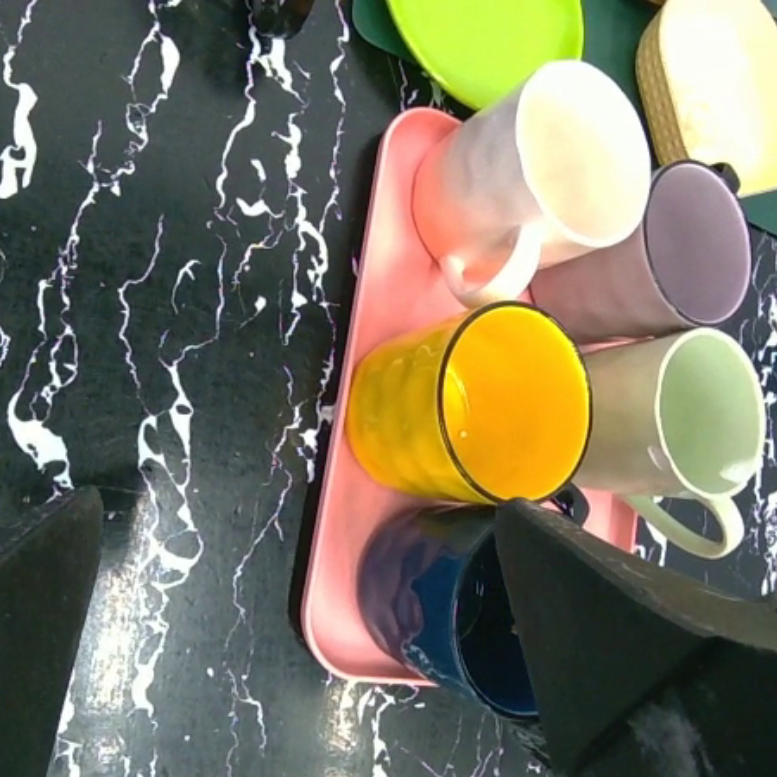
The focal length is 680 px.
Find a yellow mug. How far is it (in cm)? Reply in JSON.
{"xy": [468, 406], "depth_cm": 36.2}
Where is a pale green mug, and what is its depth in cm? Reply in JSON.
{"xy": [679, 404], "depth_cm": 37.8}
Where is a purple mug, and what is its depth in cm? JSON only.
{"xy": [679, 275], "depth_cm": 34.1}
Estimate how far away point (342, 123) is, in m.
0.359
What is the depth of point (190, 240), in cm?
31.7
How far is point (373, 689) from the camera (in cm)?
34.5
